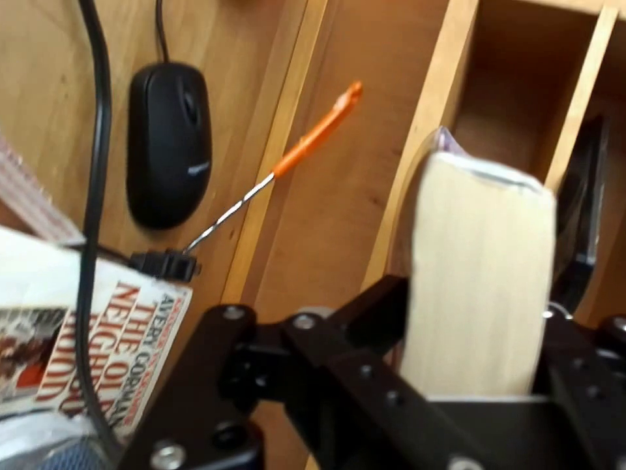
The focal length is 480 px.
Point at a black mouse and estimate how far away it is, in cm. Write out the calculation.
Location: (170, 132)
Edge pixels: (166, 227), (172, 62)
Span in pixels = sqrt((172 - 166)^2 + (227 - 62)^2) = 165 px
Actual span: about 10.1 cm
Distance from the camera = focal length * actual span / span in pixels = 480 * 10.1 / 165 = 29.4 cm
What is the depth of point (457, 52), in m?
0.305
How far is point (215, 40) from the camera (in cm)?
32.9
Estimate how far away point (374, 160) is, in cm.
46.2
